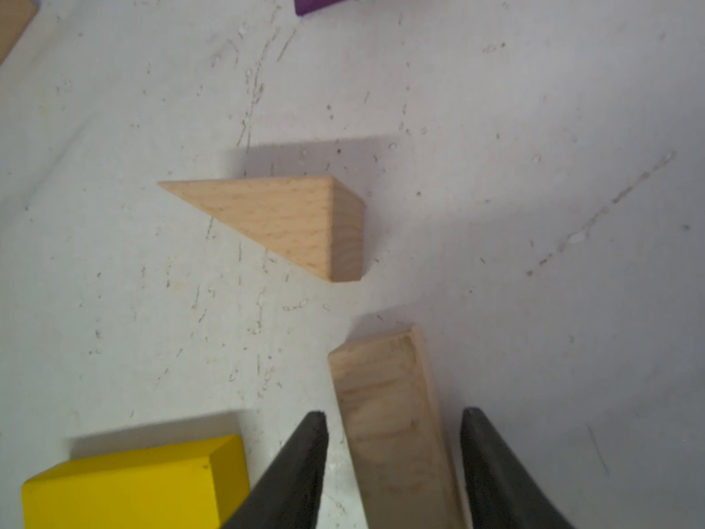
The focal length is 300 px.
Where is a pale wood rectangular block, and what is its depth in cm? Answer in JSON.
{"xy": [385, 388], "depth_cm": 8.6}
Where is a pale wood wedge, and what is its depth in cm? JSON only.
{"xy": [291, 220], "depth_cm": 9.0}
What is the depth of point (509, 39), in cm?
10.2
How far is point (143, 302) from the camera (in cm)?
12.8
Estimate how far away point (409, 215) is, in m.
0.107
